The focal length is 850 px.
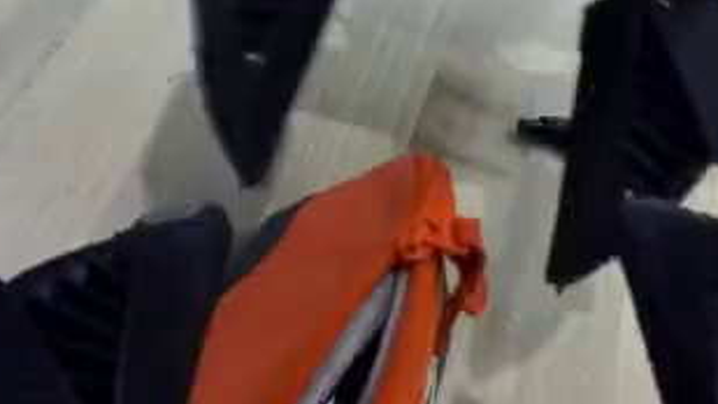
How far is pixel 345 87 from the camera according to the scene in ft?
1.159

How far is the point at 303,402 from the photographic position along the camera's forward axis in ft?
0.713

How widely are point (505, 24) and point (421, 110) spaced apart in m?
0.073

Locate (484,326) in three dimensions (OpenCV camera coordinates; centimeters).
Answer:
(4.8, 4.7, 32.0)

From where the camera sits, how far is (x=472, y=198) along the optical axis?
34.6 cm

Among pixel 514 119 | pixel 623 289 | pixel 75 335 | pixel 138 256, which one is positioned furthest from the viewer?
pixel 514 119

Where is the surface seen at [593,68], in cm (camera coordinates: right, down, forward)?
(7.5, -4.3, 26.4)

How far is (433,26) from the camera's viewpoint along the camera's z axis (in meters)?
0.383

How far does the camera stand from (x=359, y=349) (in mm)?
214

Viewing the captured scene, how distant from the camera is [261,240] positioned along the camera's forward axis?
0.295m

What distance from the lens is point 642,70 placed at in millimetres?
248

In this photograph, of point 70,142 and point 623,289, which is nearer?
point 70,142

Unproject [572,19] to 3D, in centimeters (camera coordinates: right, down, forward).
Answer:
(10.6, -9.1, 41.2)

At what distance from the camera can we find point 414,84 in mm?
364

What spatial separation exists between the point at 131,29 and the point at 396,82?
0.358 ft

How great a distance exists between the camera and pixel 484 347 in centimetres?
31.7

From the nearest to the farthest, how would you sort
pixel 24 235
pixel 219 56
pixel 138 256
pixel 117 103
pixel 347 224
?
pixel 138 256 < pixel 219 56 < pixel 347 224 < pixel 24 235 < pixel 117 103

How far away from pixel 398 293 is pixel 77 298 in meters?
0.084

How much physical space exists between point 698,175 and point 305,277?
118 mm

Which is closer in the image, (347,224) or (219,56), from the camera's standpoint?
(219,56)

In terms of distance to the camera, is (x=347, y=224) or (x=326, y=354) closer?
(x=326, y=354)

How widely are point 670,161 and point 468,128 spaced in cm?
12.6

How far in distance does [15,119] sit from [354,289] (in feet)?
0.521
